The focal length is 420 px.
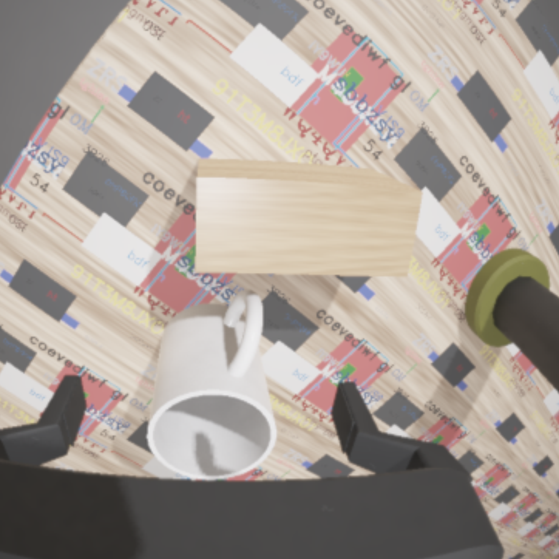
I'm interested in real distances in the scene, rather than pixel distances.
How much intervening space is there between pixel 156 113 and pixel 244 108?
0.186 ft

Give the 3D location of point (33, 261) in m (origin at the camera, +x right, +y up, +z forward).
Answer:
(-0.179, 0.014, 0.268)

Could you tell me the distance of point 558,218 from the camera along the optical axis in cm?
32.9

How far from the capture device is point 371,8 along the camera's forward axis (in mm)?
239

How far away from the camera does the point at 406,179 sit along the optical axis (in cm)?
29.2

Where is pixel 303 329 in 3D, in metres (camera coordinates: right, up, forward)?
(0.019, -0.039, 0.328)

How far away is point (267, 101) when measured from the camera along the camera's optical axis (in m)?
0.255

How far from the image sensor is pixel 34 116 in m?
0.771

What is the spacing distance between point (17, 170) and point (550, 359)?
393 millimetres

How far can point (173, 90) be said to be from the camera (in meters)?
0.241

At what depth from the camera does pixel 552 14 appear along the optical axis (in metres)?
0.853

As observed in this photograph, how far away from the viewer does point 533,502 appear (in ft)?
1.798
